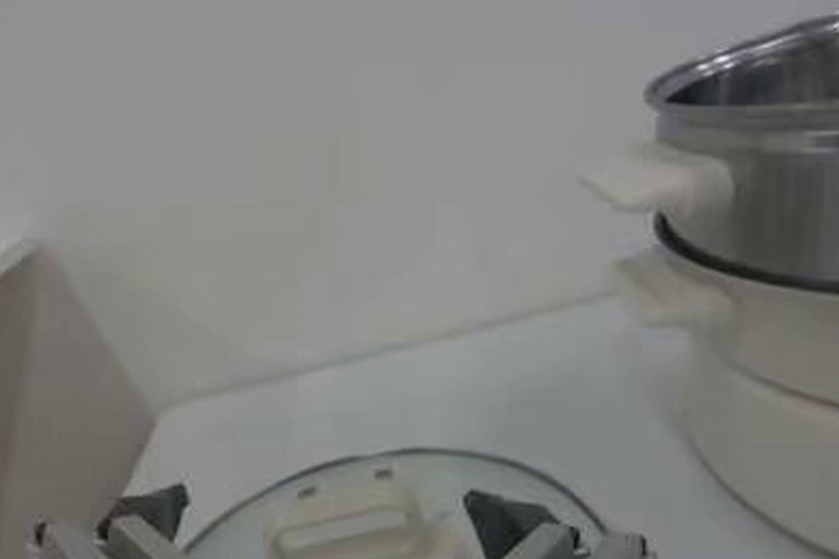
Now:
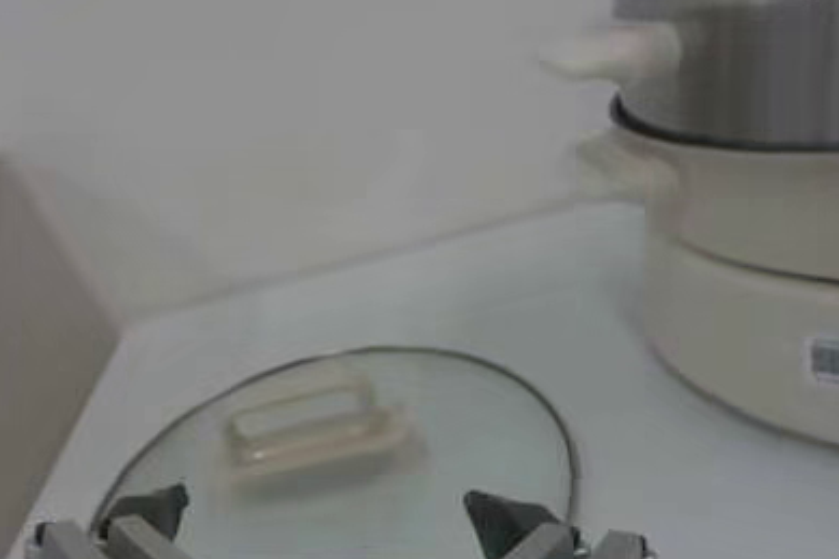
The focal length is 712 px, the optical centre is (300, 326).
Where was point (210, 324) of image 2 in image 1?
[246, 415]
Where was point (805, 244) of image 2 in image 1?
out of view
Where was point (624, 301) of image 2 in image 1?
[669, 405]
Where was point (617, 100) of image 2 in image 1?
[662, 217]
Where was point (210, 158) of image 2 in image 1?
[248, 250]
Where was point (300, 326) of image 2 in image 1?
[338, 421]
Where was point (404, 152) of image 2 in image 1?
[439, 245]
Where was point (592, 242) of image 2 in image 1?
[631, 339]
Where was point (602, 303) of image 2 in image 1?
[647, 407]
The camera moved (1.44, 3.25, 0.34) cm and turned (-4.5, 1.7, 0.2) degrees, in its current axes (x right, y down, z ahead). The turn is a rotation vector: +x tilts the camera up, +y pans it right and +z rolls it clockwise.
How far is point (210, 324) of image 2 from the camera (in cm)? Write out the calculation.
In image 1: (246, 415)
Lens distortion: small
With the camera's turn undone = (246, 415) rotated by (4.5, -1.7, -0.2) degrees = (225, 359)
Shift in y = 359 − 324 = 35 px
Pixels from centre = 359 − 326 = 33 px
Depth = (focal length × move down − pixels from centre × move ahead) ÷ shift = (712 × 3.25 − 33 × 0.34) ÷ 35 = (2314 − 11.22) ÷ 35 = 2302.78 ÷ 35 = 65.8 cm
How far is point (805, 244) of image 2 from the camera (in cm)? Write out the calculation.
In image 1: out of view, so can't triangulate
Estimated depth ≈ 28.7 cm
